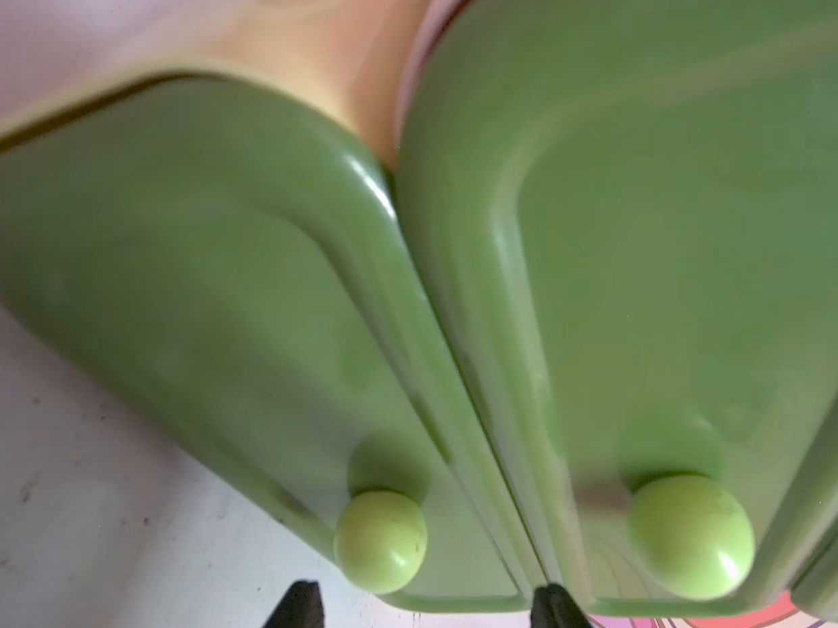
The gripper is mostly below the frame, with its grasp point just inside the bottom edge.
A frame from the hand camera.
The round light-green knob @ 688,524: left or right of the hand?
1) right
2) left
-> 1
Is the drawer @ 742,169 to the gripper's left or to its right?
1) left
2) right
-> 2
